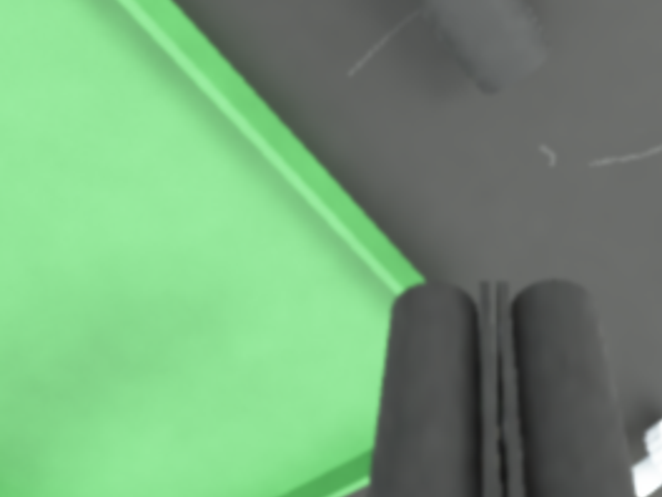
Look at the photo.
From the camera's viewpoint, the closer of the spot at pixel (x=645, y=23) and the spot at pixel (x=272, y=237) is the spot at pixel (x=645, y=23).
Seen from the camera, the spot at pixel (x=362, y=458) lies at a depth of twenty-three centimetres.
The spot at pixel (x=633, y=294) has a depth from the camera of twenty centimetres.
The photo places the spot at pixel (x=154, y=136) at a depth of eighteen centimetres.
The spot at pixel (x=272, y=237) and the spot at pixel (x=633, y=294) sit about nine centimetres from each other.
